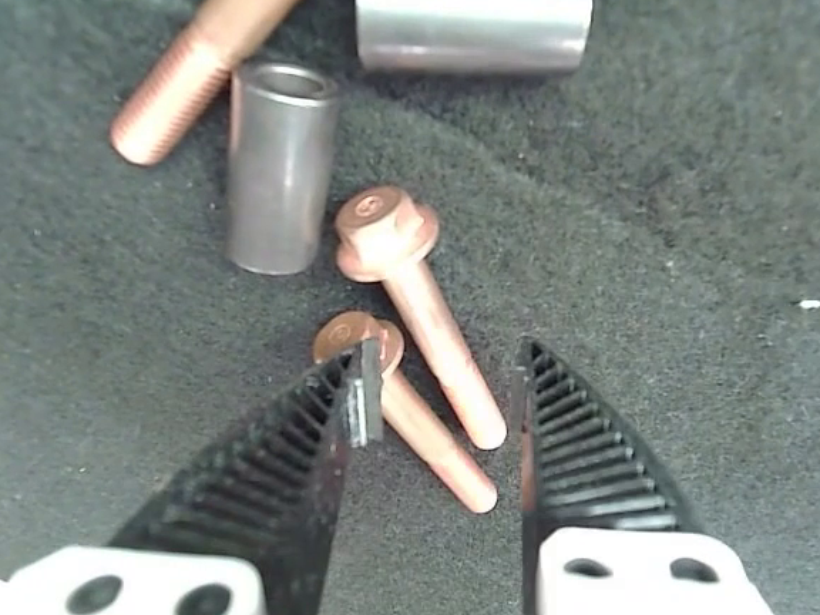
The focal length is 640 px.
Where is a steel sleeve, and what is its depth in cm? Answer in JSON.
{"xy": [282, 171], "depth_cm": 11.5}
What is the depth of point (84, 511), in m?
0.193
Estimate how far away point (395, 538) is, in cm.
18.6
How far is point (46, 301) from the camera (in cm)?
15.1
